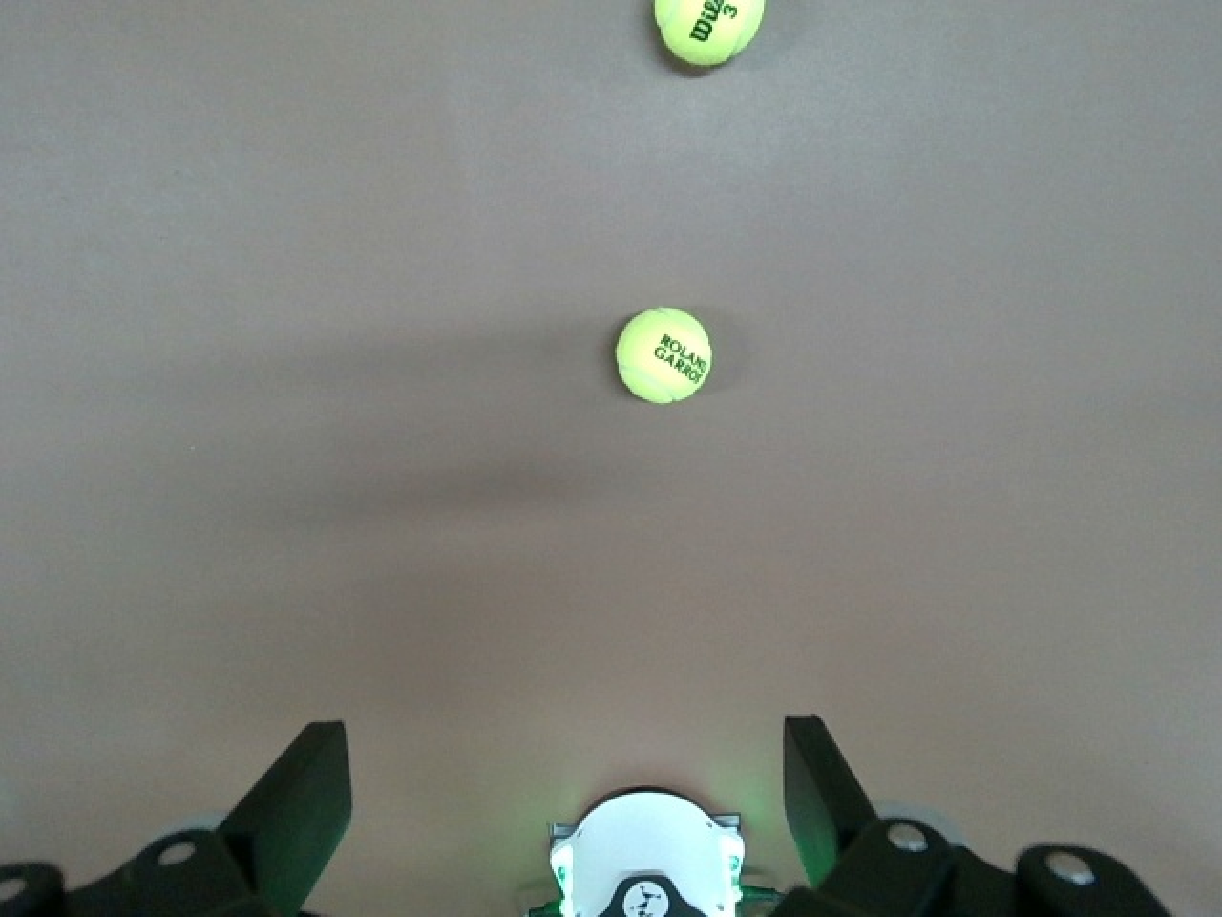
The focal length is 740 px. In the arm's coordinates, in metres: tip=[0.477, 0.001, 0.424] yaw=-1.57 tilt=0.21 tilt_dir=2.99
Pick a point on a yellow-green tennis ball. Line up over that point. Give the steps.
Yellow-green tennis ball: pixel (663, 354)
Where the gripper would land: (611, 363)
Error right in the image ≈ 0.038 m
Error up in the image ≈ 0.017 m
Image right, in the arm's axes = (cos(yaw), sin(yaw)) = (cos(-1.57), sin(-1.57)) = (0.001, -1.000)
Image up, in the arm's axes = (-sin(yaw), cos(yaw)) = (1.000, 0.001)
Move = error right * image right + error up * image up = 0.038 * (0.001, -1.000) + 0.017 * (1.000, 0.001) = (0.017, -0.038) m
New position = tip + move = (0.477, 0.001) + (0.017, -0.038) = (0.494, -0.037) m
Distance to move = sqrt(0.017^2 + (-0.038)^2) = 0.042 m
Lined up to begin with (within 0.02 m)? 0.042 >= 0.02, so no
